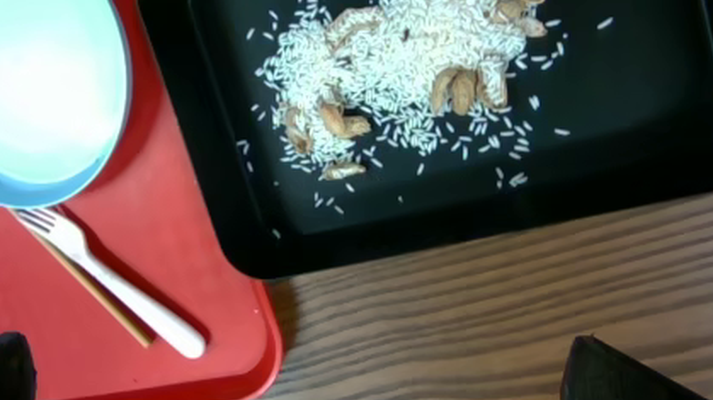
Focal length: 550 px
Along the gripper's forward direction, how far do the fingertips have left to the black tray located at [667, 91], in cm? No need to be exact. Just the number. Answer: 18
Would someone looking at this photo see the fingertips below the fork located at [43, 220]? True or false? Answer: True
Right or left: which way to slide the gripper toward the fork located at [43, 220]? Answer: left
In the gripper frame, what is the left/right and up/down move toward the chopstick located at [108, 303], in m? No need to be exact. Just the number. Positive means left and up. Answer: 0.13, -0.18
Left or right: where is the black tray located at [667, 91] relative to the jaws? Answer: right
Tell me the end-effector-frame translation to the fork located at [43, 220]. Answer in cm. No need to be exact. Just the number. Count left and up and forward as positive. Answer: 18, -13, 26
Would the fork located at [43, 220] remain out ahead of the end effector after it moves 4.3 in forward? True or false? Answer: True
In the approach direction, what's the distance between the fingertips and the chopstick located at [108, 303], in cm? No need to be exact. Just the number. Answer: 23
